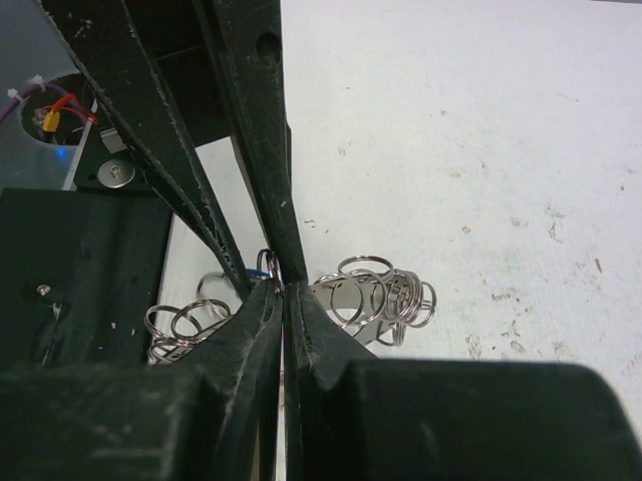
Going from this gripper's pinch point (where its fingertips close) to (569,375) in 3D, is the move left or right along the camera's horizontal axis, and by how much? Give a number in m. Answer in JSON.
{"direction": "right", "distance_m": 0.033}

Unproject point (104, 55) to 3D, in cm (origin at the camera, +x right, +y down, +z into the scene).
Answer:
(-5.9, -5.0, 11.4)

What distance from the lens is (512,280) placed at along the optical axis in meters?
0.35

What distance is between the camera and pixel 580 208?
40.0cm

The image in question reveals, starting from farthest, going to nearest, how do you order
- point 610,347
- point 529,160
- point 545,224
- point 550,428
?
point 529,160 > point 545,224 > point 610,347 > point 550,428

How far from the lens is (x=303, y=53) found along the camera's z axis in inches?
18.22

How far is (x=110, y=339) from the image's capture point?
0.28 metres

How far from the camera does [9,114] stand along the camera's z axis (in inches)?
14.58

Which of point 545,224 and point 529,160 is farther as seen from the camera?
point 529,160

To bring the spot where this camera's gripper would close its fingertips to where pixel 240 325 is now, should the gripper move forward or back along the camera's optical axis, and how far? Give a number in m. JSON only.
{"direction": "back", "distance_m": 0.047}

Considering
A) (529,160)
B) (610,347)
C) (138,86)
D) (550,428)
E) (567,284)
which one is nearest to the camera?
(550,428)

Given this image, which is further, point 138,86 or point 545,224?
point 545,224

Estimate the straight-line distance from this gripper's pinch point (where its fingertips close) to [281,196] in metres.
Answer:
0.03

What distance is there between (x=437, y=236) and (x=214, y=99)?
26.3 centimetres

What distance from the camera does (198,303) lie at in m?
0.30

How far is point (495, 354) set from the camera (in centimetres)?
31.8

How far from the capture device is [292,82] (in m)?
0.44

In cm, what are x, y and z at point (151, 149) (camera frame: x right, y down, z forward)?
(-5.1, -2.7, 12.7)

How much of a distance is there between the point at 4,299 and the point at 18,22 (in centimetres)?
32.5

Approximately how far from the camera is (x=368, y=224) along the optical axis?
0.36m

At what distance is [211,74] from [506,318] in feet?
0.94

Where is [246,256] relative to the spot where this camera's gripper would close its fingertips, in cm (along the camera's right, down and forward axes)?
(-4.4, -0.6, 18.3)

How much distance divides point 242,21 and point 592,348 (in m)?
0.34

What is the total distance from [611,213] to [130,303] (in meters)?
0.41

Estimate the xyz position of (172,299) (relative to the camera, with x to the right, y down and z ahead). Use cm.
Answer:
(-10.7, 4.2, 30.6)

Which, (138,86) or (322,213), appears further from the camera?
(322,213)
